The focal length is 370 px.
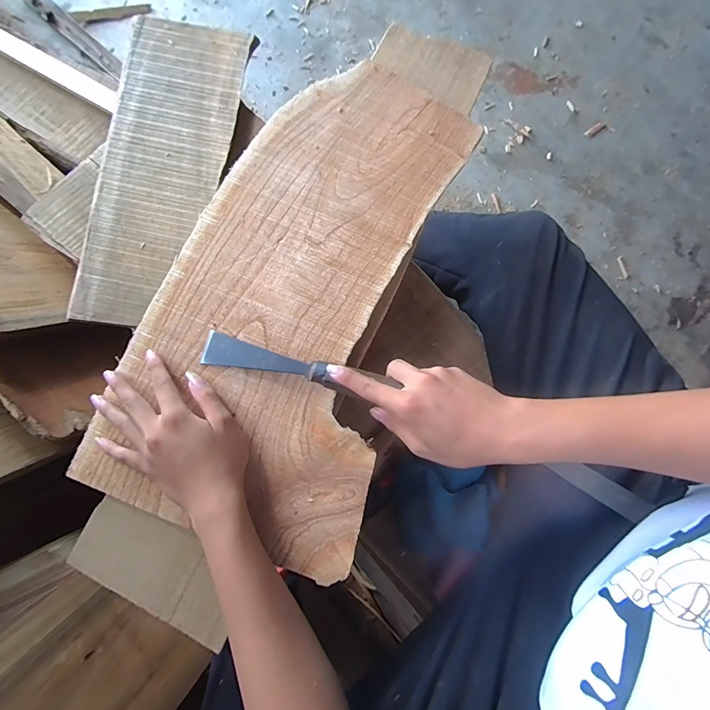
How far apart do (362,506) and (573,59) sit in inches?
47.99

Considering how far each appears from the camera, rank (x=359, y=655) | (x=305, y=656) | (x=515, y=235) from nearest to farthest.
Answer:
(x=305, y=656) → (x=515, y=235) → (x=359, y=655)

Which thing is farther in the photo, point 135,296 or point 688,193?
point 688,193

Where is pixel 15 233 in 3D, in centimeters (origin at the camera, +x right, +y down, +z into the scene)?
(-58.8, -21.0, 64.9)

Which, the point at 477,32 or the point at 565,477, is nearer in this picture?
the point at 565,477

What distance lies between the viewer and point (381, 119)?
1.415 ft

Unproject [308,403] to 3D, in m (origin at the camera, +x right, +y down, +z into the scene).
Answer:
(-0.048, 0.050, 0.387)

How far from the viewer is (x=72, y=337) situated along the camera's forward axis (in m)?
0.595

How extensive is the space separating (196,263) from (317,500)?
28.3cm

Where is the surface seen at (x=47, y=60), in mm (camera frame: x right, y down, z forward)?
(-604, -578, 735)

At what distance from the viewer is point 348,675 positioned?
0.630 metres

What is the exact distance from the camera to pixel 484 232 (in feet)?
1.806

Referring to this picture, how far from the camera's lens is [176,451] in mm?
336

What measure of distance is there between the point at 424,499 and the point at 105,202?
2.007ft

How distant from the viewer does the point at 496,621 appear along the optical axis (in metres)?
0.370

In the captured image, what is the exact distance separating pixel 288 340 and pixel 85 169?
18.82 inches

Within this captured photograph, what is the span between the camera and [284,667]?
0.304 meters

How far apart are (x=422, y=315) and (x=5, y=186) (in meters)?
0.739

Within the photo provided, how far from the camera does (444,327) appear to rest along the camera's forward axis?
0.548 meters

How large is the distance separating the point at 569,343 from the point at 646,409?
0.535 feet

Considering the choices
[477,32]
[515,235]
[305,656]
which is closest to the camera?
[305,656]

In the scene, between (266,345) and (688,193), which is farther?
(688,193)

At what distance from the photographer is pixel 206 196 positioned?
551mm
